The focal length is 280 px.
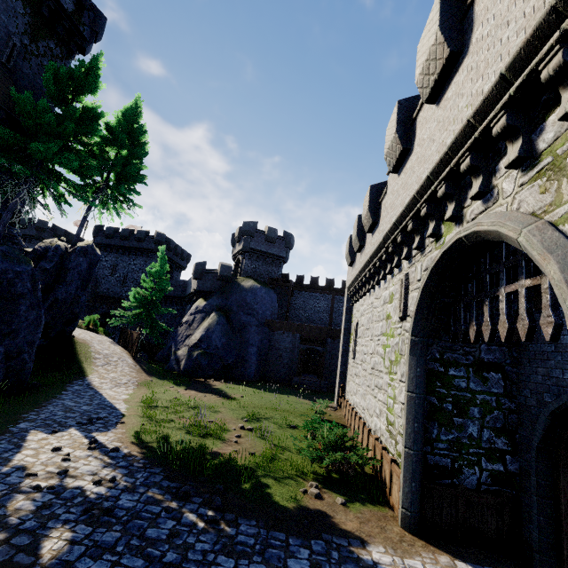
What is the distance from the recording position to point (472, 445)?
717cm

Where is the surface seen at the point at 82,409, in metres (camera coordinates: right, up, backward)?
(-8.54, -5.33, -12.06)

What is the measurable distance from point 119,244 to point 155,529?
45400 mm

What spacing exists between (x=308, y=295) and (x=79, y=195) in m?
25.7

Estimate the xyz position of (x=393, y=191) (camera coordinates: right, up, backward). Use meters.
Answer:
(4.03, 3.41, -10.44)

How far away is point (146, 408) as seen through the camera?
41.6 ft

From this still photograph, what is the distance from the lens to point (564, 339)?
6199 millimetres

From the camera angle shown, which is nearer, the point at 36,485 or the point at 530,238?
the point at 530,238

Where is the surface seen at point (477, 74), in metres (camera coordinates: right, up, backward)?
(3.57, 3.88, -5.25)

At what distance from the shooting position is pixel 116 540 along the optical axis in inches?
204

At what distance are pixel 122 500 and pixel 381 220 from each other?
1227 cm

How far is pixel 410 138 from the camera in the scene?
8.94 meters

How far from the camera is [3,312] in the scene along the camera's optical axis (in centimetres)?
1202

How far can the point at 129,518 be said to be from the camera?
5.82 metres

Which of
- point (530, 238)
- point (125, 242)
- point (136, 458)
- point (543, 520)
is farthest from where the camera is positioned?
point (125, 242)

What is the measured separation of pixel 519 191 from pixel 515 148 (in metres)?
0.67

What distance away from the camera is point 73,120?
14148 millimetres

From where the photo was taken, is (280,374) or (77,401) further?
(280,374)

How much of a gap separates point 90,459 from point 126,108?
2325 centimetres

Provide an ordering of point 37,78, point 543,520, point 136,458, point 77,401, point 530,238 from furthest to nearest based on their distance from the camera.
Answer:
point 37,78, point 77,401, point 136,458, point 543,520, point 530,238

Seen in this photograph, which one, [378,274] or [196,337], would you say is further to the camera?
[196,337]

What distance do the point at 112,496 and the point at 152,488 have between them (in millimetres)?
874

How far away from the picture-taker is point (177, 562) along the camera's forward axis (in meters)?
4.91
